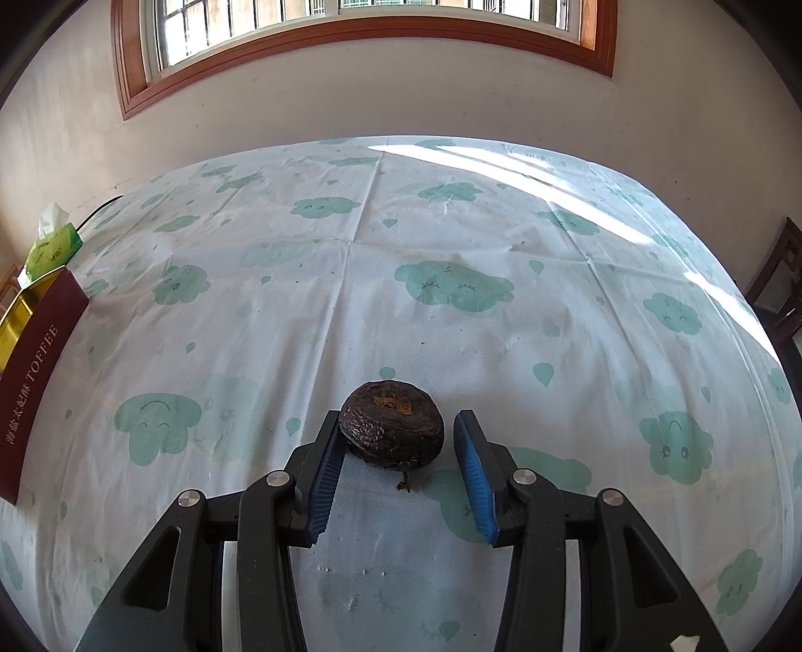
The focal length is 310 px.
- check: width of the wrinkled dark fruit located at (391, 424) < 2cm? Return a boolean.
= False
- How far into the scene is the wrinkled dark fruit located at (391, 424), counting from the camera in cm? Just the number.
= 9.8
